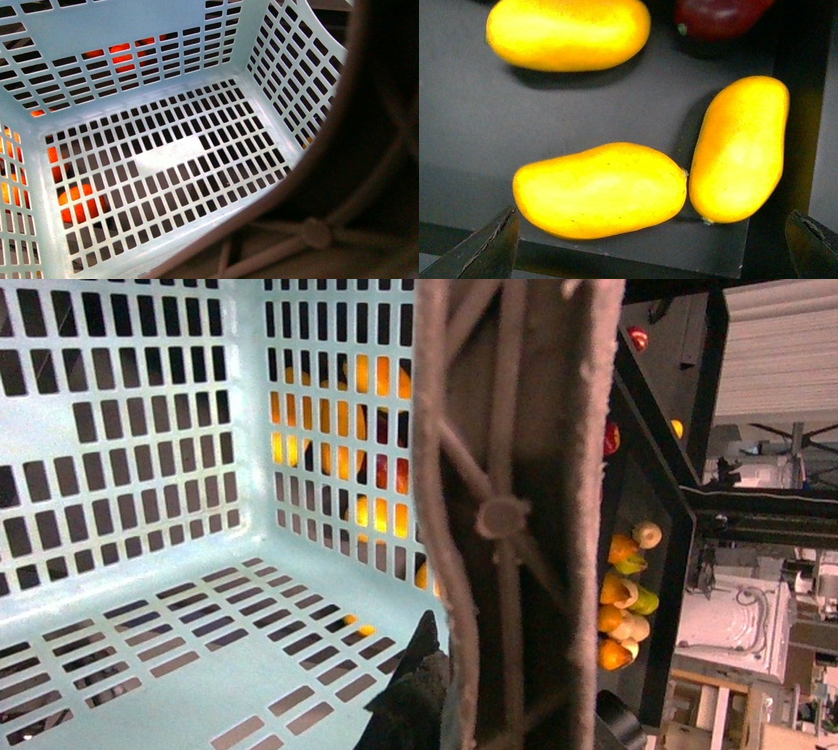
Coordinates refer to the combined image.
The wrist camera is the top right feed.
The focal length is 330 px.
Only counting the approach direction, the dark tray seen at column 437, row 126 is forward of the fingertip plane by 14.3cm.
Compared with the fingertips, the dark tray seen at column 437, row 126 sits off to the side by 15.0cm left.
